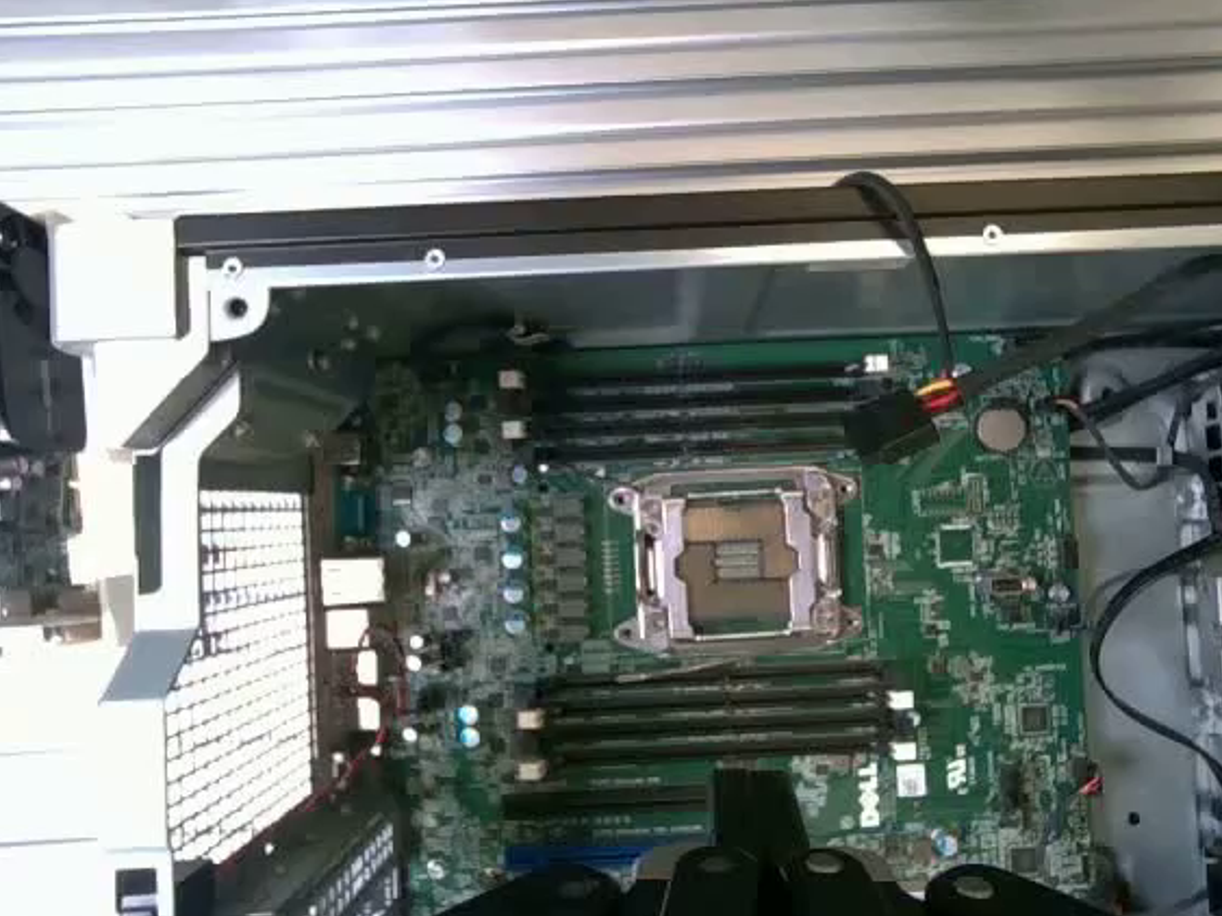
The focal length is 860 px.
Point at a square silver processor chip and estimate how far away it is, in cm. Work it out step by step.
Pixel: (739, 574)
Edge pixels: (636, 565), (838, 558)
Size in pixels = √((838 − 636)² + (565 − 558)²) = 202 px
Real size ≈ 8.3 cm
Depth = focal length × real size / size in pixels = 860 × 8.3 / 202 = 35.3 cm
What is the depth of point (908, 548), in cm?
35.8
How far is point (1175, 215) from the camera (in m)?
0.213
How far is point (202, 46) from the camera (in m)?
0.386
